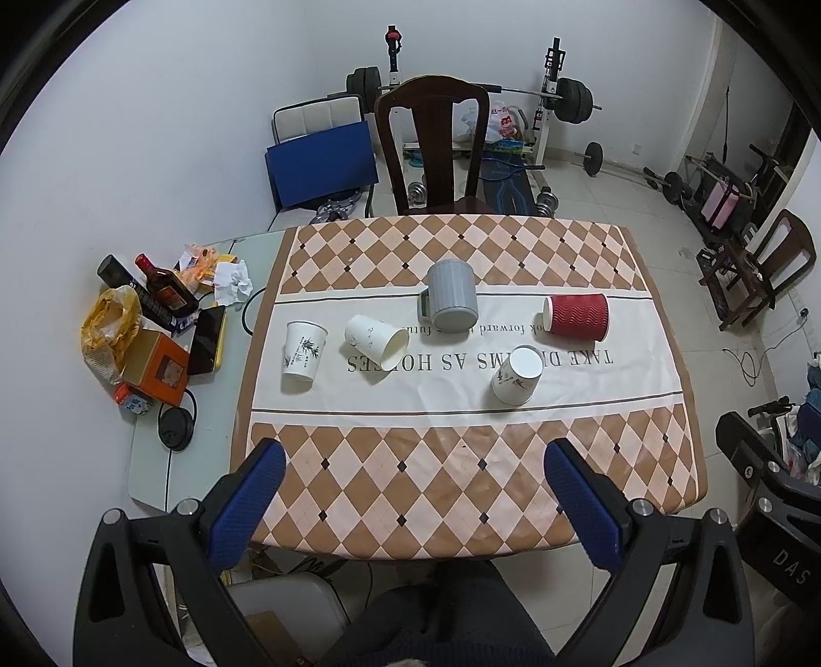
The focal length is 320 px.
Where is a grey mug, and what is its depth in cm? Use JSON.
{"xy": [449, 304], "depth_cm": 48.6}
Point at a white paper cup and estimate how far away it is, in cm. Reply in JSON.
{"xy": [380, 341], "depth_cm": 47.2}
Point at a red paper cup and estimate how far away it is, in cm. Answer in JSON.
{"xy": [574, 316], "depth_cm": 47.9}
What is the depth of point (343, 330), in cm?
56.3
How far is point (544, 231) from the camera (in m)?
0.66
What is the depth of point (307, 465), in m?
0.45
